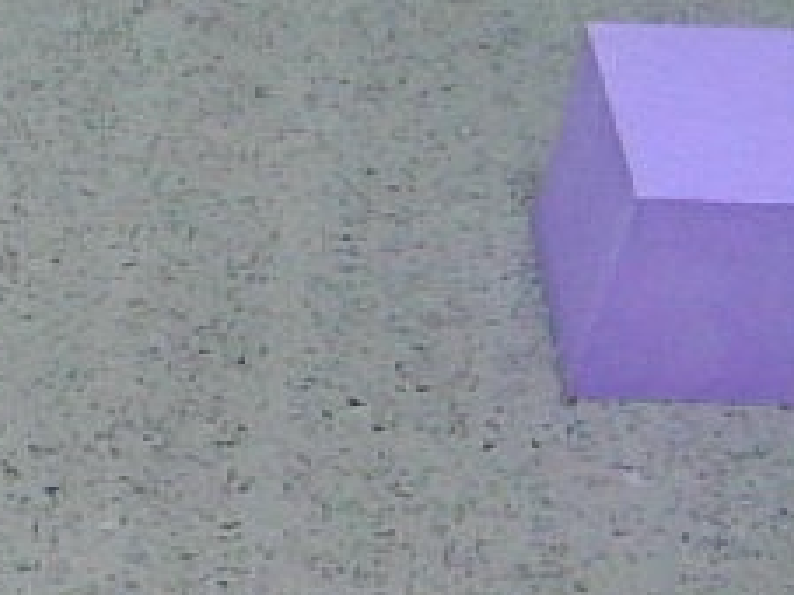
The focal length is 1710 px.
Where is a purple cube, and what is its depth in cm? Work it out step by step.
Location: (725, 225)
Opposite edges: (724, 402), (737, 31)
Span in the image = √((737 - 724)² + (402 - 31)²) = 371 px
Physical span ≈ 8.3 cm
Depth = focal length × physical span / span in the image = 1710 × 8.3 / 371 = 38.3 cm
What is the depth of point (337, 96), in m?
0.464
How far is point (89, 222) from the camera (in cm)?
42.5
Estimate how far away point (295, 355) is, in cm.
39.7
